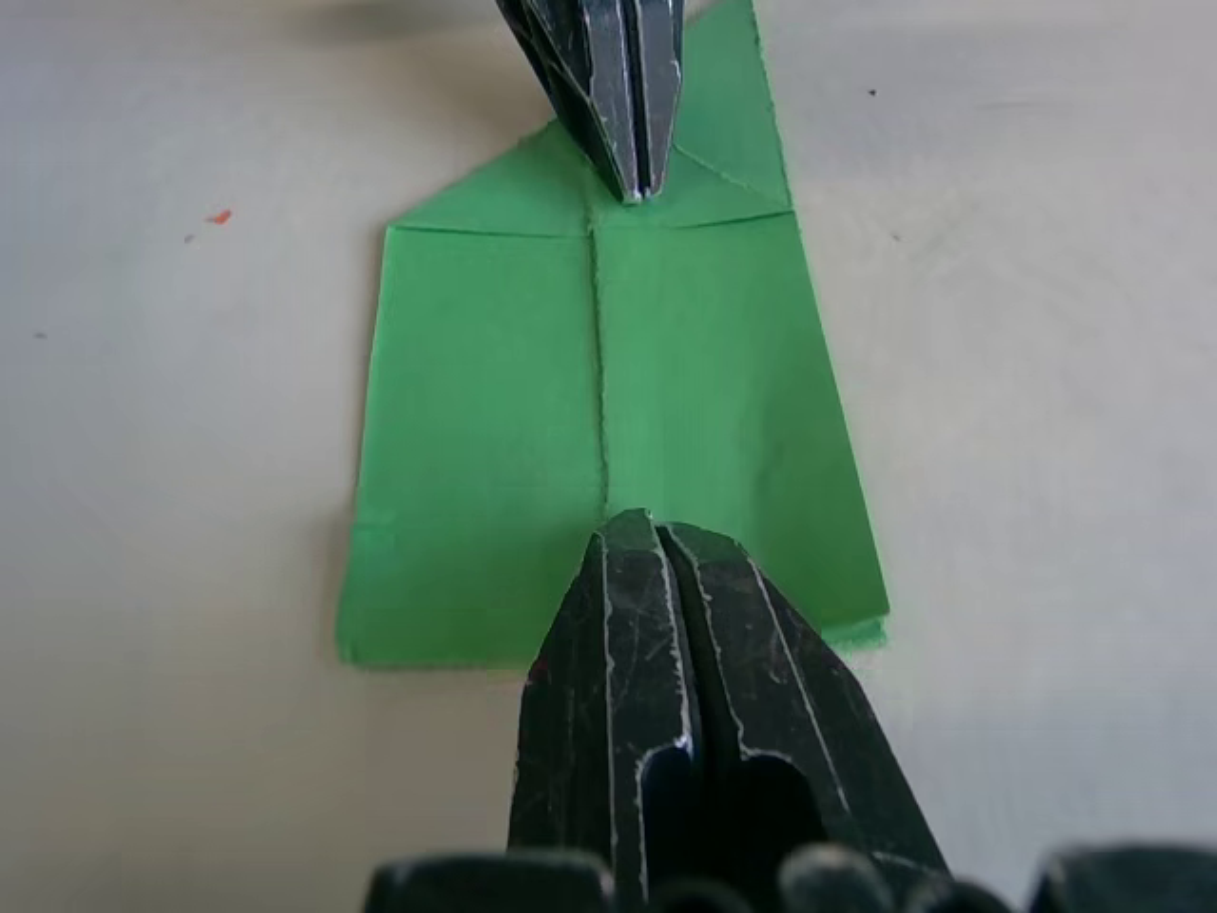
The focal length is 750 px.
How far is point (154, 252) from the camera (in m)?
0.132
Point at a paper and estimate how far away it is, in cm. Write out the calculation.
Position in the image: (590, 356)
Endpoints: (368, 414), (815, 311)
Size in pixels = √((815 − 368)² + (414 − 311)²) = 459 px
Physical size ≈ 7.5 cm
Depth = focal length × physical size ÷ size in pixels = 750 × 7.5 ÷ 459 = 12.3 cm
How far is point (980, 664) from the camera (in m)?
0.099
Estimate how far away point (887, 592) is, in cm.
10.3
